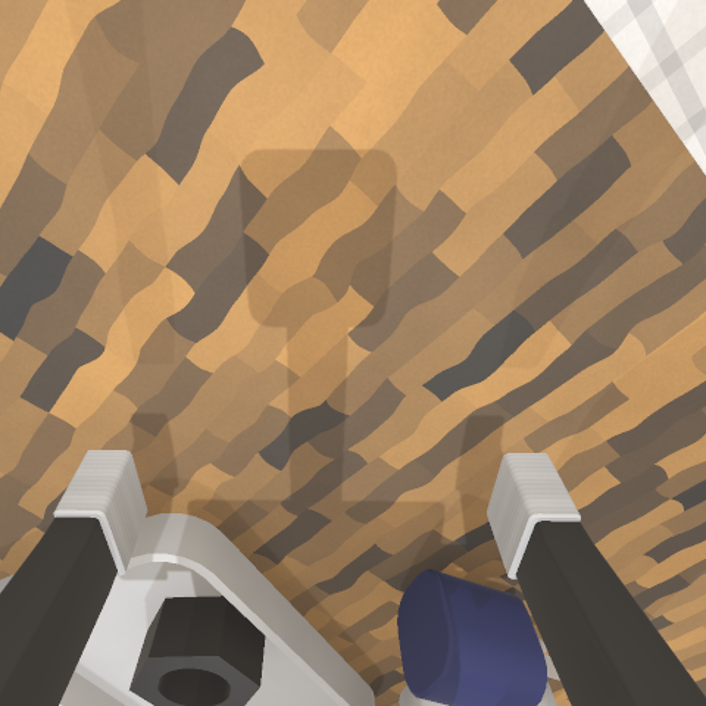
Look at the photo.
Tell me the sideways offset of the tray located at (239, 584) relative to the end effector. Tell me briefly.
2.5 centimetres left, approximately.
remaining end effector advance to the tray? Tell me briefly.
1.1 centimetres ahead.
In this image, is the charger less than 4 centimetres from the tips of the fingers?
Nope
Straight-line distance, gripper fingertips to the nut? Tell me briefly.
I estimate 8.5 centimetres.
